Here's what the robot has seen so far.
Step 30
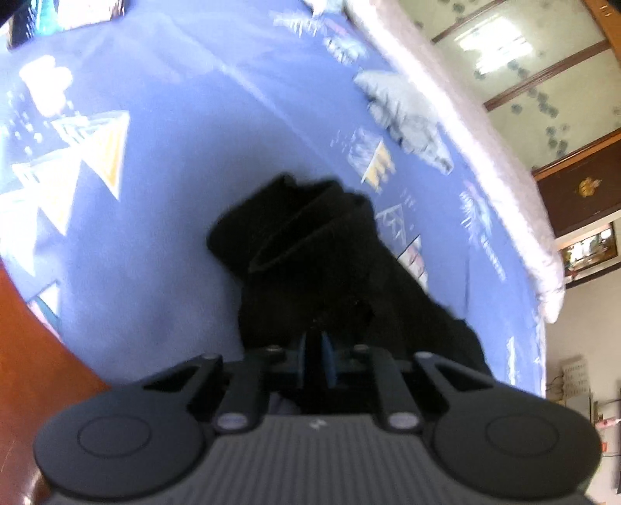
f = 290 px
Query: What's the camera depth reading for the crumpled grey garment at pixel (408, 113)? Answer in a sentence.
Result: In this image, the depth of the crumpled grey garment at pixel (408, 113) is roughly 0.414 meters.
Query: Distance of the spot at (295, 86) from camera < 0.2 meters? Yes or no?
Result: No
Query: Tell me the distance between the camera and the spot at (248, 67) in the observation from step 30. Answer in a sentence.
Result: Relative to the camera, the spot at (248, 67) in the observation from step 30 sits at a depth of 0.288 meters.
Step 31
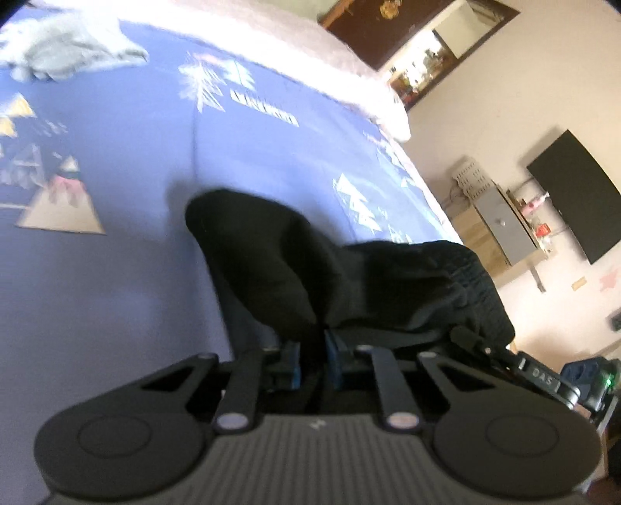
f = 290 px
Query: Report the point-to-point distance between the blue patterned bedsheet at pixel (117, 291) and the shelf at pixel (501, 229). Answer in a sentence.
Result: The 3D distance between the blue patterned bedsheet at pixel (117, 291) and the shelf at pixel (501, 229) comes to 1.440 meters.
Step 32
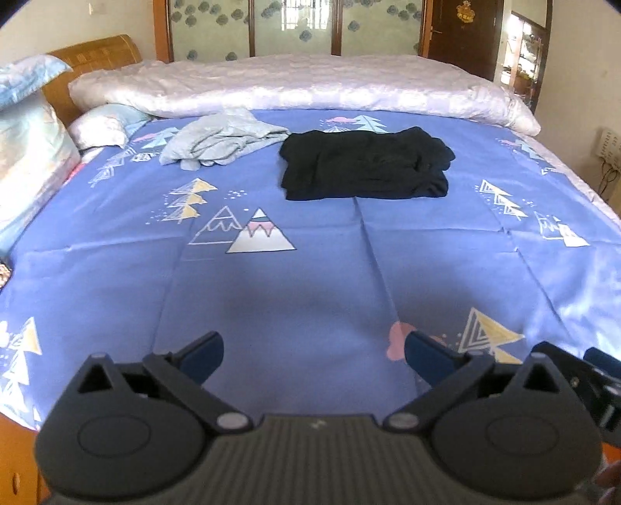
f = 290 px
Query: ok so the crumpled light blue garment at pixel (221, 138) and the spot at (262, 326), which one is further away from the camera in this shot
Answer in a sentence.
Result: In terms of distance to the camera, between the crumpled light blue garment at pixel (221, 138) and the spot at (262, 326) the larger belongs to the crumpled light blue garment at pixel (221, 138).
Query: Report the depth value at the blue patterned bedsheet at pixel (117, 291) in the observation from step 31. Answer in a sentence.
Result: The picture puts the blue patterned bedsheet at pixel (117, 291) in the observation from step 31 at a depth of 0.180 meters.
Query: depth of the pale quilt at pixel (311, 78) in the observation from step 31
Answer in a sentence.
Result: Relative to the camera, the pale quilt at pixel (311, 78) in the observation from step 31 sits at a depth of 0.746 meters.
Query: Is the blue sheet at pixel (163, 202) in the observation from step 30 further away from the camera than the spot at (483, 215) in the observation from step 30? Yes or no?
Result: No
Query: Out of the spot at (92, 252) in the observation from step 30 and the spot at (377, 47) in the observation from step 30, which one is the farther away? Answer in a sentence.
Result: Between the spot at (377, 47) in the observation from step 30 and the spot at (92, 252) in the observation from step 30, the one that lies farther from the camera is the spot at (377, 47) in the observation from step 30.
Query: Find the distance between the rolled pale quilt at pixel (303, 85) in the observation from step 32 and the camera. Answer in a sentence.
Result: The rolled pale quilt at pixel (303, 85) in the observation from step 32 appears at a camera distance of 0.804 meters.
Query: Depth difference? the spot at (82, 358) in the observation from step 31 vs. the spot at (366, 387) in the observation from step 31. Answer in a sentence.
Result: Seen from the camera, the spot at (82, 358) in the observation from step 31 lies further off than the spot at (366, 387) in the observation from step 31 by about 0.042 meters.
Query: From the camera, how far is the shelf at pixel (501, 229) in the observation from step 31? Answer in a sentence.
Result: The shelf at pixel (501, 229) in the observation from step 31 appears at a camera distance of 1.169 meters.
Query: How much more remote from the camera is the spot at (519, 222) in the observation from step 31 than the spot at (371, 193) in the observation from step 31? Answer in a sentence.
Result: Along the depth axis, the spot at (519, 222) in the observation from step 31 lies beyond the spot at (371, 193) in the observation from step 31 by 0.503 meters.
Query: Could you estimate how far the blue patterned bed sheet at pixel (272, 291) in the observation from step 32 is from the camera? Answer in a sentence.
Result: The estimated depth of the blue patterned bed sheet at pixel (272, 291) in the observation from step 32 from the camera is 0.316 meters.
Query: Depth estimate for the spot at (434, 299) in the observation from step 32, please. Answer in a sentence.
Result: The spot at (434, 299) in the observation from step 32 appears at a camera distance of 0.309 meters.
